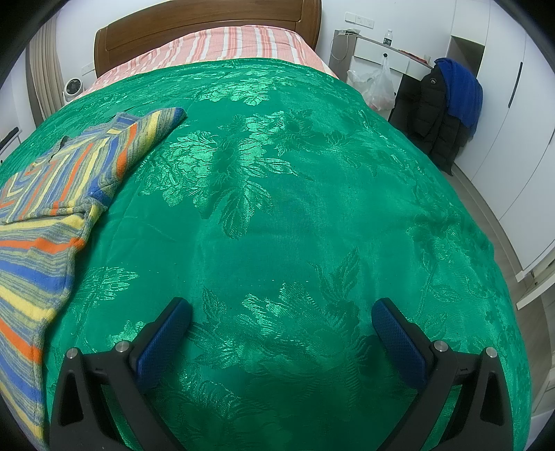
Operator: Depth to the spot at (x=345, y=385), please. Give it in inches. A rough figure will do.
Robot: 3
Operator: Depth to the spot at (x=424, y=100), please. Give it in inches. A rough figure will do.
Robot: 37
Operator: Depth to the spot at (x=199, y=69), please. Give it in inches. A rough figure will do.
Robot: 19
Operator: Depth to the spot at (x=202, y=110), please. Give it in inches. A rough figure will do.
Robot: 9
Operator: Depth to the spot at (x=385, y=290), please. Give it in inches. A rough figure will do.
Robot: 4
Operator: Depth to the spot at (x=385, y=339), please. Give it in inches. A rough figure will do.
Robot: 3
